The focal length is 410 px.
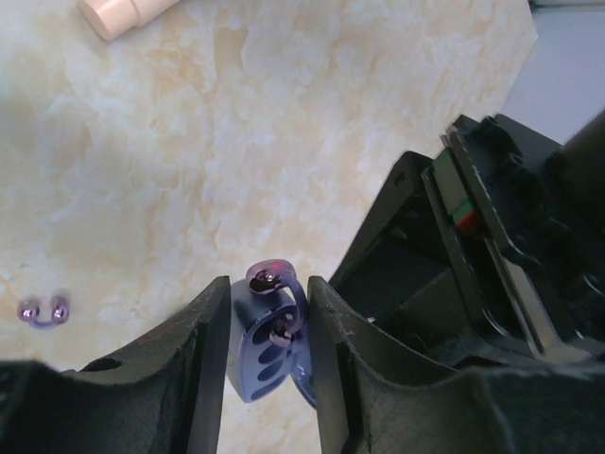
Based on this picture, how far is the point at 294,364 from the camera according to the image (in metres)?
0.16

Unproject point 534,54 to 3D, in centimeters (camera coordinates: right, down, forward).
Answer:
(35.3, -26.3, 63.9)

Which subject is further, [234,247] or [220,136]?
[234,247]

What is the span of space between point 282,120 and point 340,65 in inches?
3.22

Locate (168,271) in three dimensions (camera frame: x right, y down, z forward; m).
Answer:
(-0.108, 0.036, 0.324)

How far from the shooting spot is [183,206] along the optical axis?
31.4 centimetres

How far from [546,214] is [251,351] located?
0.340 feet

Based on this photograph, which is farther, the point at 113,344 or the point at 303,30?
the point at 303,30

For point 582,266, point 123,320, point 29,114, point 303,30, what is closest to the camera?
point 582,266

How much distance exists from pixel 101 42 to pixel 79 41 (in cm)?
1.2

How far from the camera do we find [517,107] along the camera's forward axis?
2.082 feet

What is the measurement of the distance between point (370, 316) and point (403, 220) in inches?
1.90

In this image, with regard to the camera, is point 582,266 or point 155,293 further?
point 155,293

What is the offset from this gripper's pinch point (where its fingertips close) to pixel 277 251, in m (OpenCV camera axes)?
(-0.013, 0.002, 0.256)

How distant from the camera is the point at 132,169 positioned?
0.28 metres

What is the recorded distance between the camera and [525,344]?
0.298ft

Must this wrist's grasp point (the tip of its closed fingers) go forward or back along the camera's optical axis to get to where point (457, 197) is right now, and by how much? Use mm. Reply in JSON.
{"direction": "back", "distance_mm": 34}

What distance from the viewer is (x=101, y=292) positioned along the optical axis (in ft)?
0.95

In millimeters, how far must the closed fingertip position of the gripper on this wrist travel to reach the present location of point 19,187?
182

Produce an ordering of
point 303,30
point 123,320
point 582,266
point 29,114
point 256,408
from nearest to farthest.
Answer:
point 582,266 < point 29,114 < point 123,320 < point 303,30 < point 256,408

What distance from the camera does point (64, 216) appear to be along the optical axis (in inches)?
10.03

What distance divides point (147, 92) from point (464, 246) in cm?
23.6

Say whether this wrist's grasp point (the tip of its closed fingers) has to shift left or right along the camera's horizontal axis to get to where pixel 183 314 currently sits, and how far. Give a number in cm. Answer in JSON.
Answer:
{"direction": "left", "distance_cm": 1.8}

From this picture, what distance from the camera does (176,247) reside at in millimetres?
322

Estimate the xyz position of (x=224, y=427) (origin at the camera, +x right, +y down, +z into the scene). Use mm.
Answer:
(-86, 218, 439)

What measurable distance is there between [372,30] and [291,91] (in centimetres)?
11.3

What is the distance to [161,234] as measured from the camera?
0.31 m
